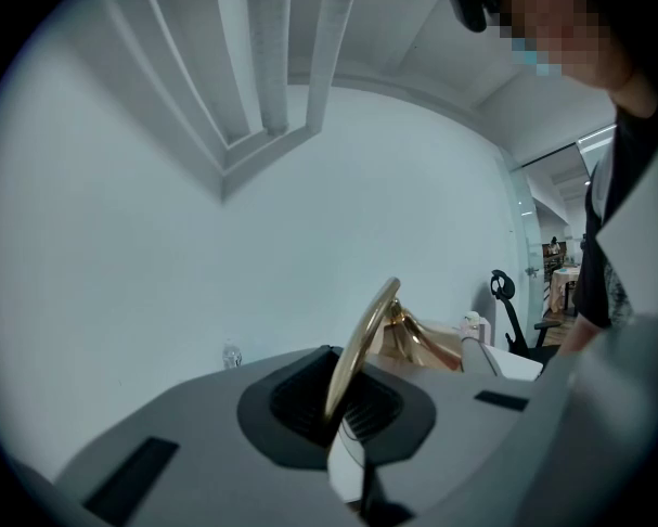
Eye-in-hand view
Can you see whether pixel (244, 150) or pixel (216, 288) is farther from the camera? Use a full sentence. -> Between pixel (244, 150) and pixel (216, 288), the one lying at greater depth is pixel (244, 150).
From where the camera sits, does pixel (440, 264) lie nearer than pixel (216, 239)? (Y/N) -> N
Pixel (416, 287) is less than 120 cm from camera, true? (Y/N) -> Y
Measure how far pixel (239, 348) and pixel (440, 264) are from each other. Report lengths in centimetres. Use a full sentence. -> The distance from pixel (239, 348) to pixel (440, 264) is 116.5 cm.
